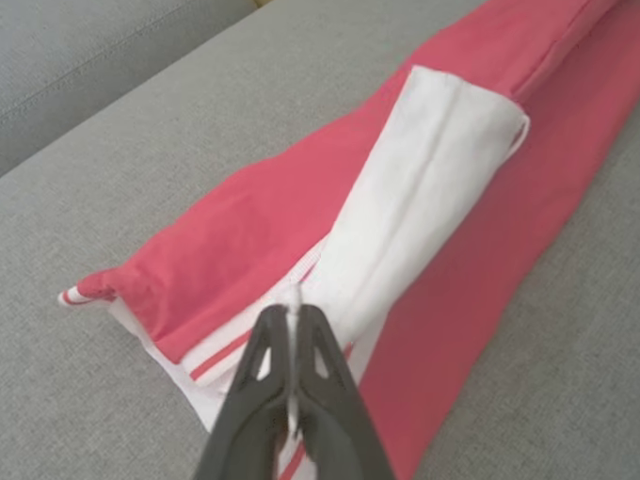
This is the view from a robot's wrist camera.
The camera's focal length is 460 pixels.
Please determine whether point (257,213) is closer to the camera than the white cloth near (423,193). Return JSON.
Answer:
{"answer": false}
Checking: how far is point (177,100) from my camera right now? Report lengths in centimeters. Return JSON.
Answer:
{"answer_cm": 34.1}
What's the camera's distance to point (5,405)? Report lengths in centimeters. Return JSON.
Answer:
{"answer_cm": 19.3}
